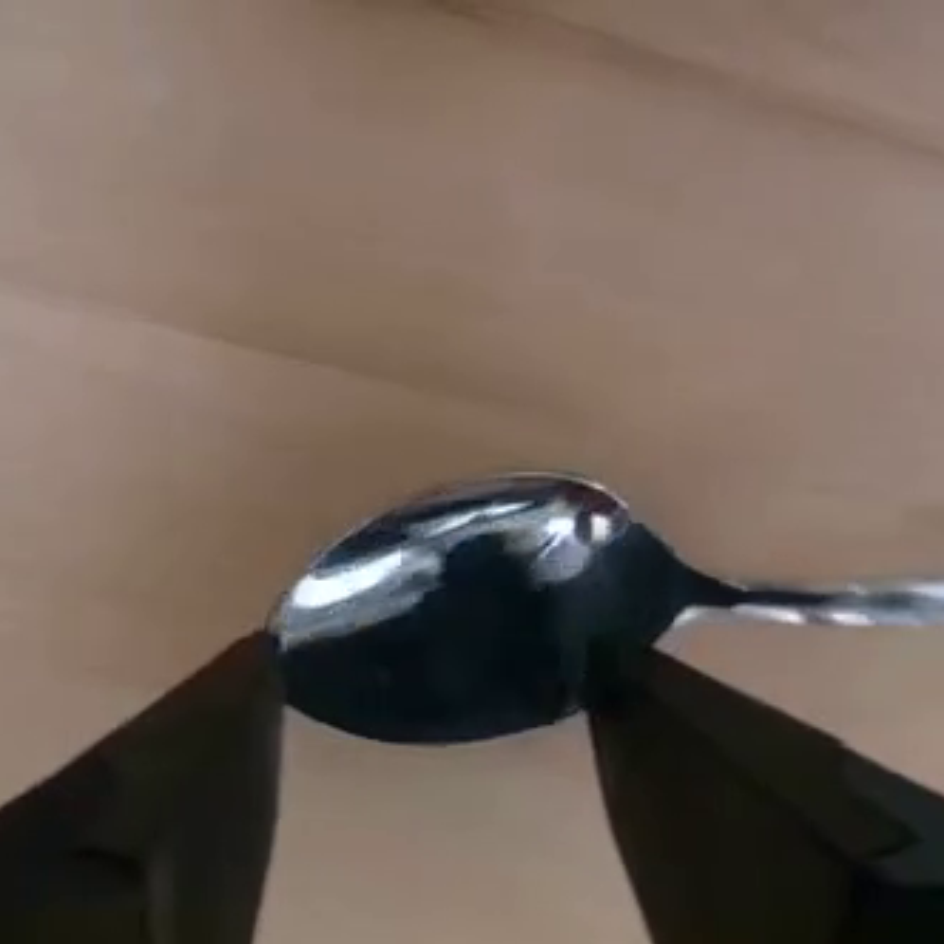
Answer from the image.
(1) Report fingertip-to-spoon seen at <484, 604> range. Reply in plain English.
Solution: The spoon seen at <484, 604> lies roughly 1.0 centimetres from the fingertips.
